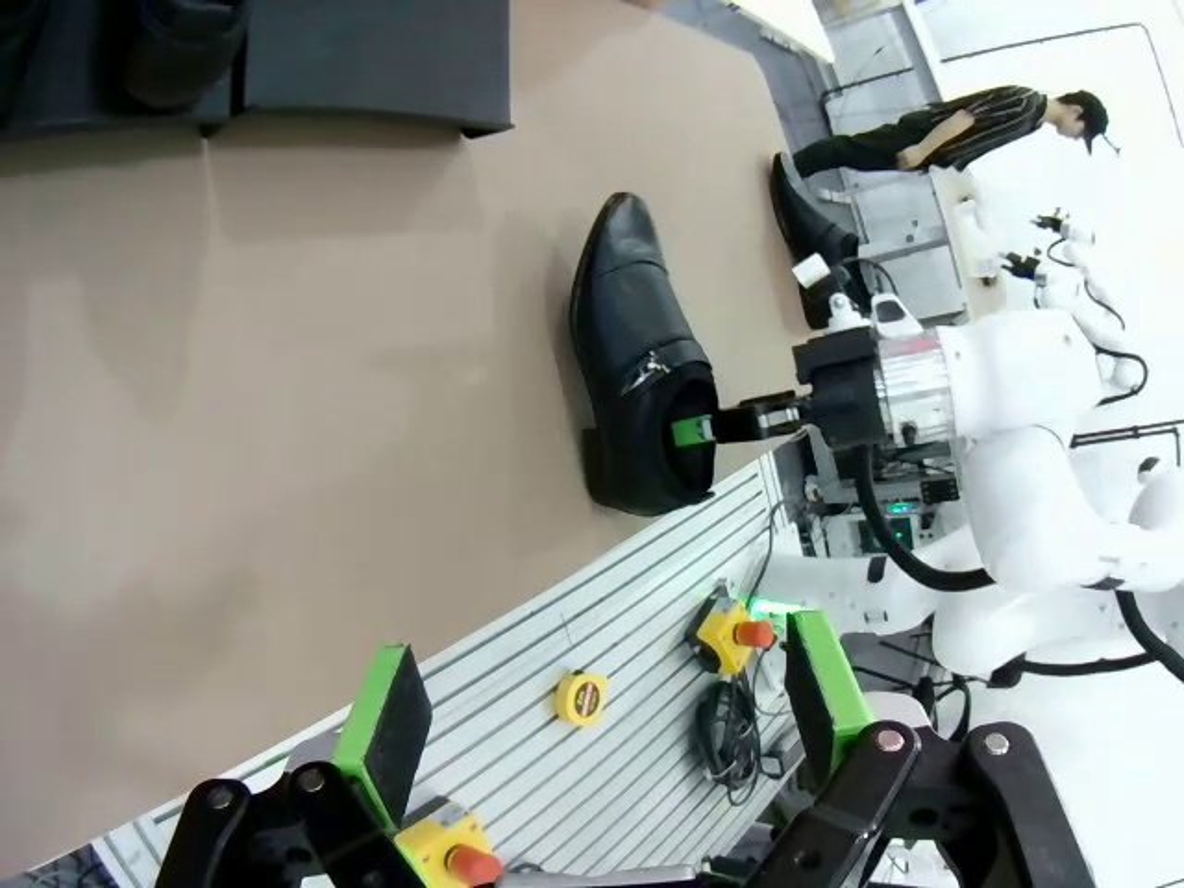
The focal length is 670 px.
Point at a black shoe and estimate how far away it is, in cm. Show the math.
Pixel: (642, 361)
Edges: (627, 195), (659, 514)
Span in pixels = √((659 - 627)² + (514 - 195)²) = 321 px
Physical span ≈ 26.7 cm
Depth = focal length × physical span / span in pixels = 670 × 26.7 / 321 = 55.7 cm
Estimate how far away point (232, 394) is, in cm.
36.1
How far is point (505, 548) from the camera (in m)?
0.507
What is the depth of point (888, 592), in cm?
86.7
